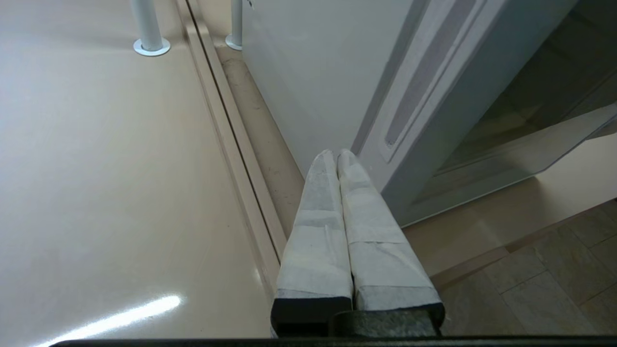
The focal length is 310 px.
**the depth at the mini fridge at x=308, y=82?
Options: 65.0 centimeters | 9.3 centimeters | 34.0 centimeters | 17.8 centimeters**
34.0 centimeters

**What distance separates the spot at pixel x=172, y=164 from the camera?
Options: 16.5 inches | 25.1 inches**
16.5 inches

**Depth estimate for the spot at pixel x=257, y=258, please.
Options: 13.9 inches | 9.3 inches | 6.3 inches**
13.9 inches

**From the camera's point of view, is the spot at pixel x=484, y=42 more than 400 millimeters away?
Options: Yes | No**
No

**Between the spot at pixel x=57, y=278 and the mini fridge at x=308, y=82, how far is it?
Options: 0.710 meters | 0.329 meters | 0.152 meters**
0.329 meters

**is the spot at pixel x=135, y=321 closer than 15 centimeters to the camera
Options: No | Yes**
No

